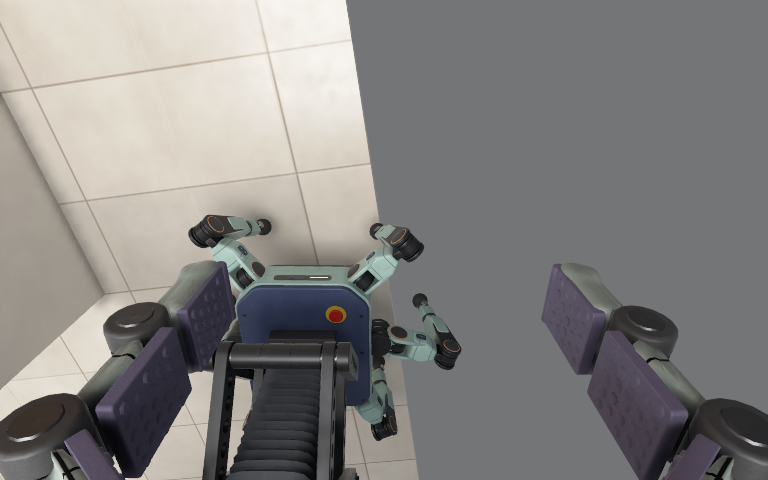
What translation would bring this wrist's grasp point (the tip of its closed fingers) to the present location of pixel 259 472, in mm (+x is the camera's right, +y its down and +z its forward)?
(-203, 360, 521)

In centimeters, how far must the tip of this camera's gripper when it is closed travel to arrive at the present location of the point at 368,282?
81.0

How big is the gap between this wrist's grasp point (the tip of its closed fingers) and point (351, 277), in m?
0.803

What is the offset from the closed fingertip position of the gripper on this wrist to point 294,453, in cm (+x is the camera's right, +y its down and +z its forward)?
(-15.4, 34.7, 55.5)

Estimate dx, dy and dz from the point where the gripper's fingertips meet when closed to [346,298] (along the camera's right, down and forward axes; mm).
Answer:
(-87, 116, 783)

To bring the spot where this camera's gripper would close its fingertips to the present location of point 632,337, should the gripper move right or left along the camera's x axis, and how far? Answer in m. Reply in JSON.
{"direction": "right", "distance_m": 0.060}

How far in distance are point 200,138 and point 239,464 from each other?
777 millimetres

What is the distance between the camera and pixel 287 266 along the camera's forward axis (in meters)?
0.989

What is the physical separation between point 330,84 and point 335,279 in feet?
1.559

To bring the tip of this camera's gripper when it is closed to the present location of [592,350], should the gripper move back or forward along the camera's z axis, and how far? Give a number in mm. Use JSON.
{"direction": "back", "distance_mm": 25}

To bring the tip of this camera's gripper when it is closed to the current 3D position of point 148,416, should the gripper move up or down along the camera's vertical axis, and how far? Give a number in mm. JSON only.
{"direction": "down", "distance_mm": 23}

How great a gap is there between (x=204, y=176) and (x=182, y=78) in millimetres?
247

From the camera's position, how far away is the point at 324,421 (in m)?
0.677

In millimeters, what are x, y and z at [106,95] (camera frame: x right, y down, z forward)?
(-688, -358, 1010)

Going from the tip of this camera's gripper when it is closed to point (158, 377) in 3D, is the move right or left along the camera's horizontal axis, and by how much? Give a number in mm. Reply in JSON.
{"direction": "left", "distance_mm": 55}

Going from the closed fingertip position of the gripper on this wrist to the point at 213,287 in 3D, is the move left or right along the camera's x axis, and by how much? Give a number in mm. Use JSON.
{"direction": "left", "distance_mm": 54}

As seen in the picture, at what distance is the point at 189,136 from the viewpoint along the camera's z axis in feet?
3.458

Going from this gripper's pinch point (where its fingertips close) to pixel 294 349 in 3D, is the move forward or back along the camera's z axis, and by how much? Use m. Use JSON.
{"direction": "forward", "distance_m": 0.575}

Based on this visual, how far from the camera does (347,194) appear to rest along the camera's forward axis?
1.122m

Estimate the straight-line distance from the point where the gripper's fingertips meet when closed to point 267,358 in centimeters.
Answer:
63.3
